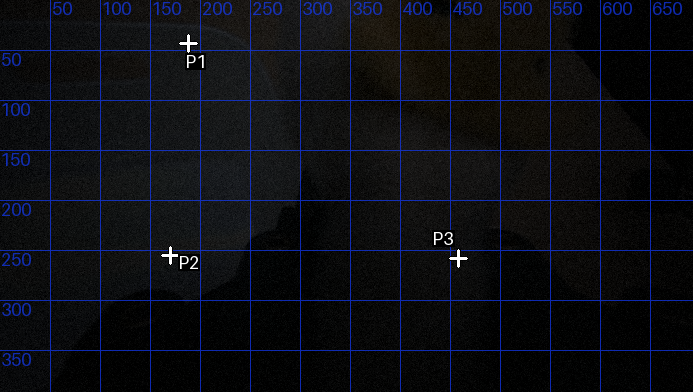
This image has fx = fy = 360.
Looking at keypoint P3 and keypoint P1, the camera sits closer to keypoint P3.
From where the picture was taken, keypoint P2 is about 23.3 cm away.
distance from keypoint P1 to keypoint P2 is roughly 13.9 cm
